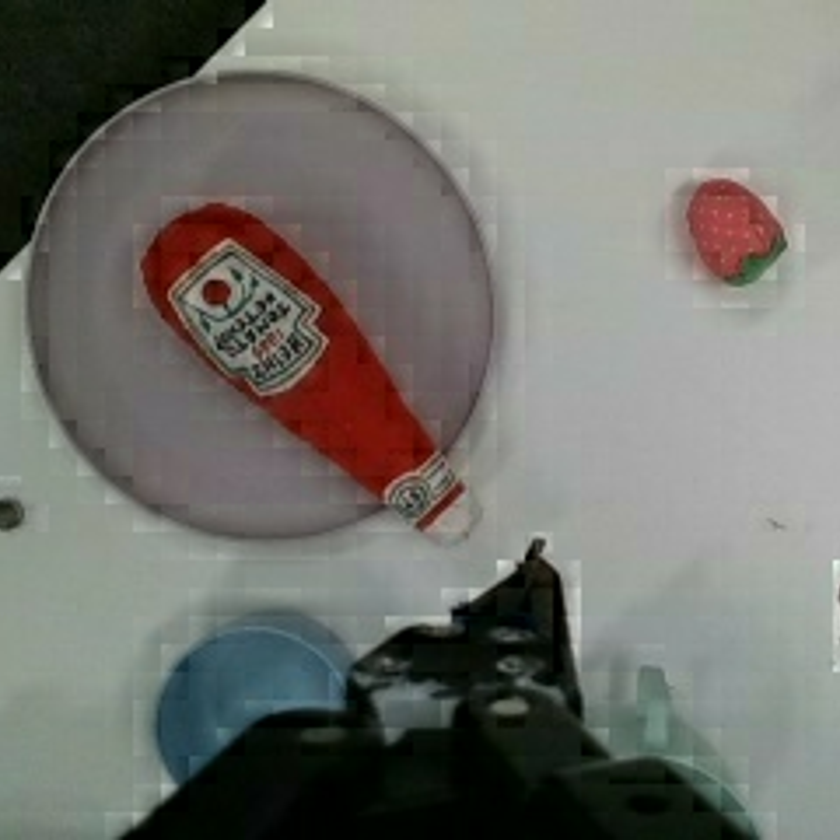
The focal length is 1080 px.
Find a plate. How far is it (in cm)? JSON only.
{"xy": [110, 421], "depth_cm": 56.3}
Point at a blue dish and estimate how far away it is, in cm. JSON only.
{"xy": [239, 691], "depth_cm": 54.9}
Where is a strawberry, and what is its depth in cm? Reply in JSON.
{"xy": [736, 229], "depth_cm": 57.8}
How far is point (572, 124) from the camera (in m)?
0.583
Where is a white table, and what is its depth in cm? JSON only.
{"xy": [719, 421], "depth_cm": 59.4}
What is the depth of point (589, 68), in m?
0.584
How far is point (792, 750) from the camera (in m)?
0.585
